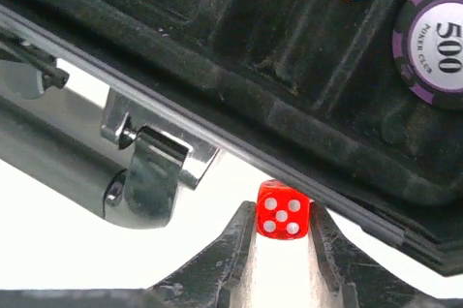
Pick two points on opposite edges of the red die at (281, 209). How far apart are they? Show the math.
True span ≈ 1.6 cm
Endpoints: (257, 209), (309, 209)
Span in pixels = 309 - 257 = 52 px
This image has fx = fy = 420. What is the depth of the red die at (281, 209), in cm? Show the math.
Distance = focal length · true span / span in pixels = 420 · 1.6 / 52 = 12.9 cm
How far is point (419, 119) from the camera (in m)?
0.142
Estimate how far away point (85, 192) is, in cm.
15.4
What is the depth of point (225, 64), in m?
0.128
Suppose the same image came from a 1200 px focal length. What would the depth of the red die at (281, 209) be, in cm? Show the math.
Distance = focal length · true span / span in pixels = 1200 · 1.6 / 52 = 36.9 cm
